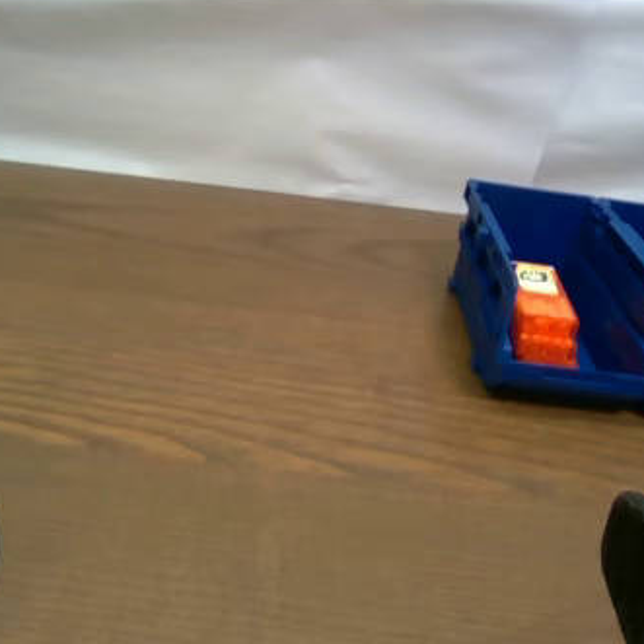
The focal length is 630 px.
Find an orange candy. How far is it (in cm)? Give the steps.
Location: (545, 314)
Edges: (514, 312), (576, 318)
Size in pixels = √((576 − 514)² + (318 − 312)²) = 62 px
True size ≈ 3.8 cm
Distance from the camera = focal length × true size / size in pixels = 630 × 3.8 / 62 = 38.6 cm
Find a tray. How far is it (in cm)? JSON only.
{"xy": [592, 390], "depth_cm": 37.1}
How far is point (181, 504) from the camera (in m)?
0.30
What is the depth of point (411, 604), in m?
0.27
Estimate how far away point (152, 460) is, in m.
0.32
